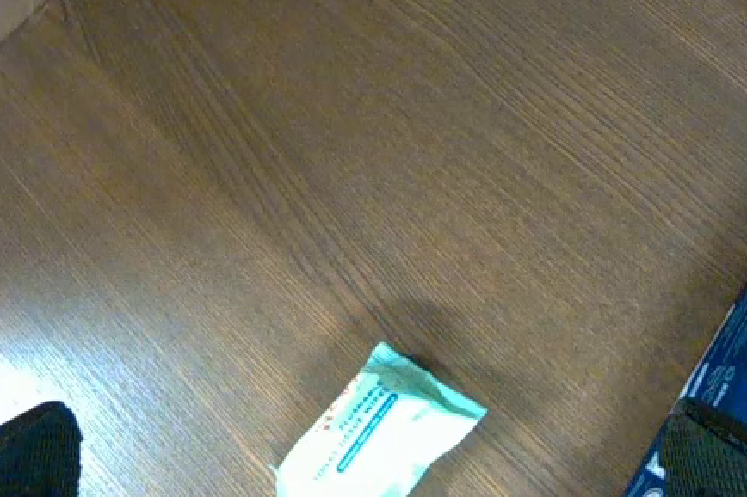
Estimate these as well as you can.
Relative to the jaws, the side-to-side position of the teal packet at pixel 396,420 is 0.3 cm to the right.
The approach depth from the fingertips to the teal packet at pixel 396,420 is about 14.6 cm.
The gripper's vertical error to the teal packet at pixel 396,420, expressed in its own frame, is 14.1 cm down.
